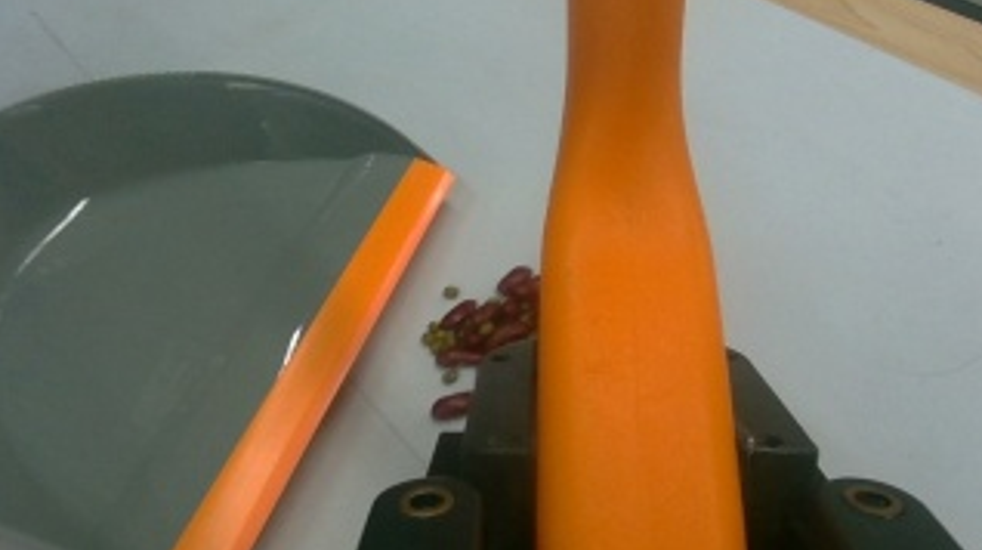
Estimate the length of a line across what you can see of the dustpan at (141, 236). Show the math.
Real span: about 17.7 cm
Edge pixels: (25, 529), (206, 76)
Span in pixels = sqrt((206 - 25)^2 + (529 - 76)^2) = 488 px
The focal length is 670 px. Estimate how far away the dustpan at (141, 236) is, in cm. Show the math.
Distance = focal length * real span / span in pixels = 670 * 17.7 / 488 = 24.3 cm
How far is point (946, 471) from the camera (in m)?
0.204
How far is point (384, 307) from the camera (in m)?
0.245
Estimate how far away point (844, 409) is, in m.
0.217
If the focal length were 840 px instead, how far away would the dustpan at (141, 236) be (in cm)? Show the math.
Distance = focal length * real span / span in pixels = 840 * 17.7 / 488 = 30.5 cm
